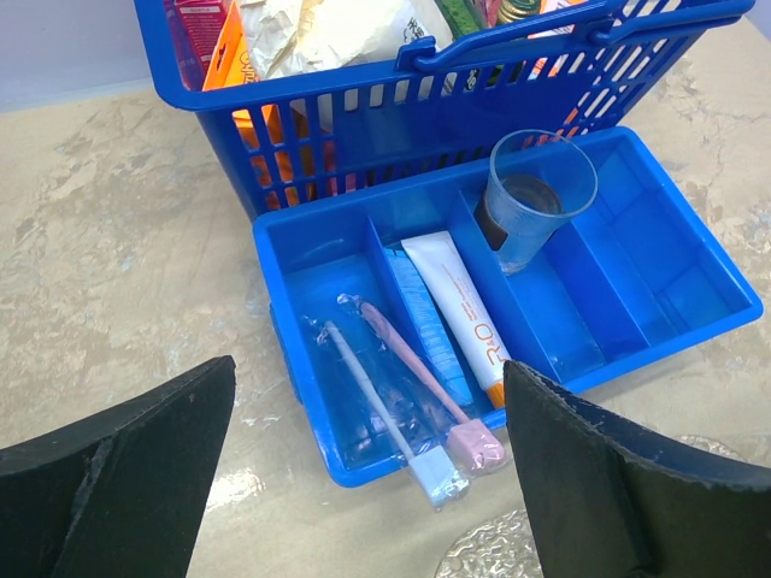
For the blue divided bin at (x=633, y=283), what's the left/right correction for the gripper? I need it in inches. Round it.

Maybe 9 in to the right.

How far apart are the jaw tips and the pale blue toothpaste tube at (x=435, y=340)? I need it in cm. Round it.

Close to 23 cm.

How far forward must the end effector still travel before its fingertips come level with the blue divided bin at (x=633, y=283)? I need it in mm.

Roughly 223 mm.

